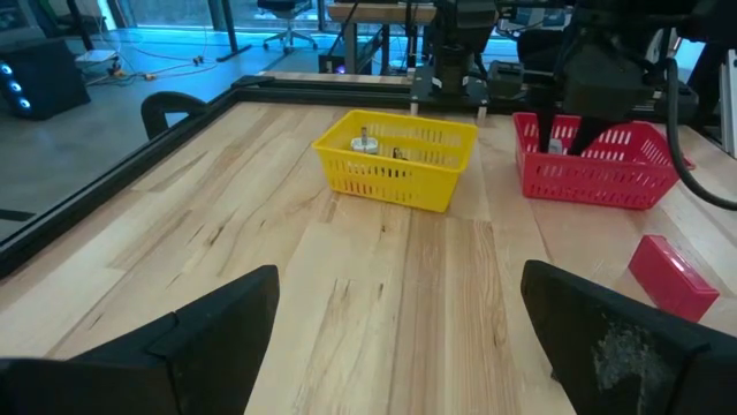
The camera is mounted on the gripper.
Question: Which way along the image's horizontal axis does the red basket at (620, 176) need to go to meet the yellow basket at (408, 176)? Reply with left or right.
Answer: left

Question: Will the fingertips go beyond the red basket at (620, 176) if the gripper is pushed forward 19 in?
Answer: yes

